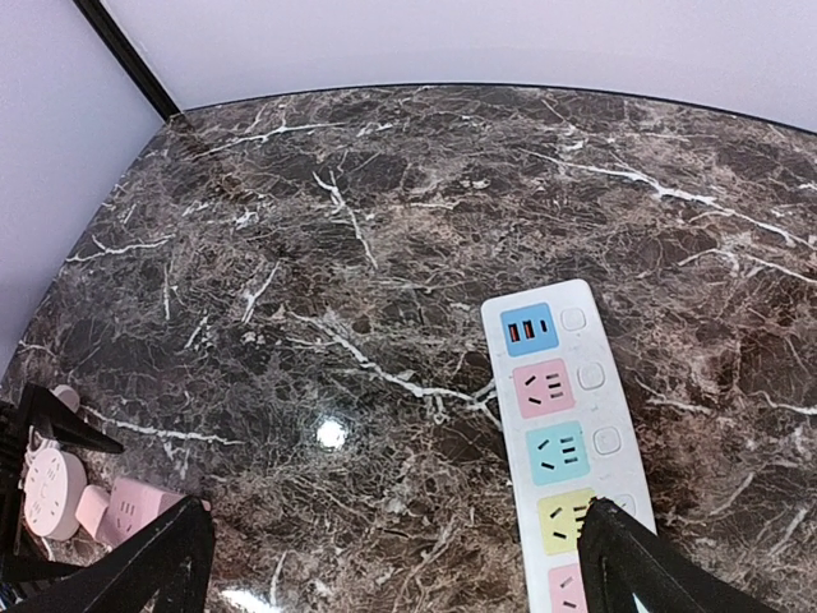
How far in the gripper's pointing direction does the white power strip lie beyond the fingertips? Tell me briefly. 117 mm ahead.
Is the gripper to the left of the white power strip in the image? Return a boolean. true
